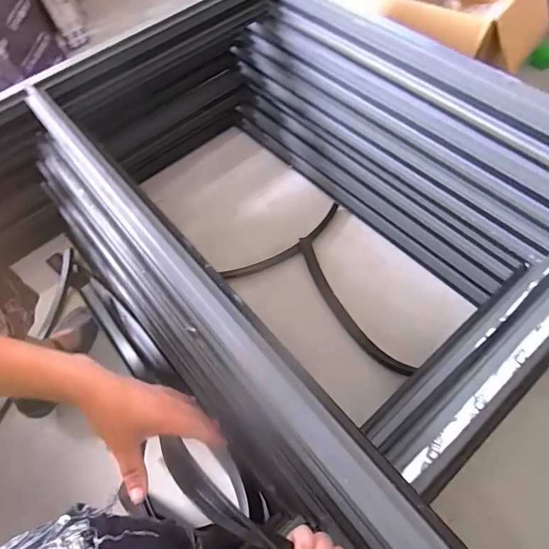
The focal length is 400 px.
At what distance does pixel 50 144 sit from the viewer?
76.2 cm

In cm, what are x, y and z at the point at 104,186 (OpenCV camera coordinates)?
(-25.9, -13.5, 60.2)

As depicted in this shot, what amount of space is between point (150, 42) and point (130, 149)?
0.287 metres

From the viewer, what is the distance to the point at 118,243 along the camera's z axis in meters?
0.655

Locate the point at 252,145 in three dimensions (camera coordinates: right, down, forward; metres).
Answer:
(-0.065, -0.388, 1.190)

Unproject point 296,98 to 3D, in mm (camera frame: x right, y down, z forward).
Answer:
(57, -448, 1009)

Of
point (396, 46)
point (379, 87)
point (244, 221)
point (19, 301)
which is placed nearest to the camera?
point (19, 301)

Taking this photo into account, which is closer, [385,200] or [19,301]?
[19,301]

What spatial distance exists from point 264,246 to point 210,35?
1.674ft

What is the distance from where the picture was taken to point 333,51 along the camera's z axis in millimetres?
844

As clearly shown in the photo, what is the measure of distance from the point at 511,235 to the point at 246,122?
30.96 inches

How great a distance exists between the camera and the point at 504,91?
632 mm

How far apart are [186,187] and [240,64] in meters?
0.363

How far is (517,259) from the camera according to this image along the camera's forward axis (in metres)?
0.734

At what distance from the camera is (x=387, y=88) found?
31.61 inches

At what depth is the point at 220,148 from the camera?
3.863 ft

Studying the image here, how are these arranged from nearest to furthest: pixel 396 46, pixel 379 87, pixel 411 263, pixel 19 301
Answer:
pixel 19 301 < pixel 396 46 < pixel 379 87 < pixel 411 263

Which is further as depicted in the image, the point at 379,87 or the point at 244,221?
the point at 244,221

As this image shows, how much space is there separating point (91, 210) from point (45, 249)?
41.8cm

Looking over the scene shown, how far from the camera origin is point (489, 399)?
18.23 inches

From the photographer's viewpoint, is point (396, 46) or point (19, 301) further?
point (396, 46)

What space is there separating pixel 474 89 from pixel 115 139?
81.4 cm

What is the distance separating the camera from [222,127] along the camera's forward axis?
3.837 ft
